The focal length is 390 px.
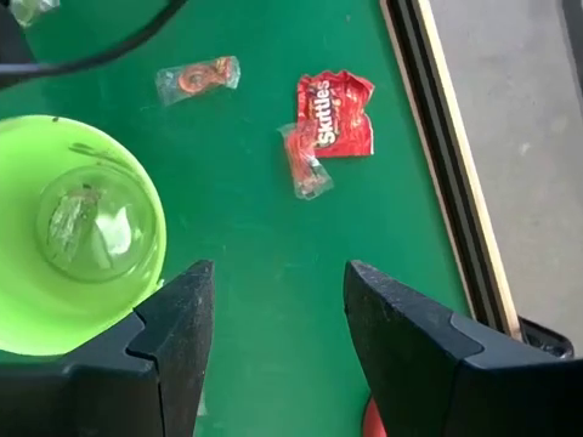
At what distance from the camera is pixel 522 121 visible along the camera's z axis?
53.78 inches

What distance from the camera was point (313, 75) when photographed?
1.216 feet

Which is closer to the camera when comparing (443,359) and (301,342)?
(443,359)

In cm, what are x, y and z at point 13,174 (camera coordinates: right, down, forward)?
(-19.9, -3.2, 26.3)

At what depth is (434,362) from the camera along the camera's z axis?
0.067 meters

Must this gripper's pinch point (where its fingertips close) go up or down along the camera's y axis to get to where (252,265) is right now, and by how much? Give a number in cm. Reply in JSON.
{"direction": "down", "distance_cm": 2.5}

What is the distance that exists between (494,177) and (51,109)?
1347 millimetres

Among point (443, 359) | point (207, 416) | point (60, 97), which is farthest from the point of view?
point (207, 416)

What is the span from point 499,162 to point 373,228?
45.23 inches

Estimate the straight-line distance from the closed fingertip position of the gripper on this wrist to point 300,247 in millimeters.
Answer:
267

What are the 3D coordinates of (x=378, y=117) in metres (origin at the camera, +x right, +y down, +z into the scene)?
(0.082, -0.097, 0.387)

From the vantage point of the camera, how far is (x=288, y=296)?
1.234 feet

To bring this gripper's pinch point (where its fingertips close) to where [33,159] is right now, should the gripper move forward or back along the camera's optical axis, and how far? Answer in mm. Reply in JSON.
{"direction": "forward", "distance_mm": 158}

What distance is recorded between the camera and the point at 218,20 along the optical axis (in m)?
0.351

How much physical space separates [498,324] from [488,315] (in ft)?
0.045

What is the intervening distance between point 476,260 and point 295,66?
0.841ft

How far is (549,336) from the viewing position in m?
0.425

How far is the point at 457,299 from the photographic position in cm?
41.3

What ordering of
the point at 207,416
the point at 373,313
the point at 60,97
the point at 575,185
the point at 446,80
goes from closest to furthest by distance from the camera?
the point at 373,313 < the point at 60,97 < the point at 207,416 < the point at 446,80 < the point at 575,185

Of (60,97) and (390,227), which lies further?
(390,227)

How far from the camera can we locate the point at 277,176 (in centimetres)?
36.9

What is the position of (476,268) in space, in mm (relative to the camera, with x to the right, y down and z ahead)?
(180, 49, 406)

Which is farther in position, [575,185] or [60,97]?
[575,185]

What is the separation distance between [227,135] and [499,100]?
1.267 m

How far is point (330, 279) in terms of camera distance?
0.384 m

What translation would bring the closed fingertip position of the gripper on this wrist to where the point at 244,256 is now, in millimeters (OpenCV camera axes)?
(-43, 17, 256)

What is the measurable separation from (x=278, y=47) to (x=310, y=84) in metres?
0.045
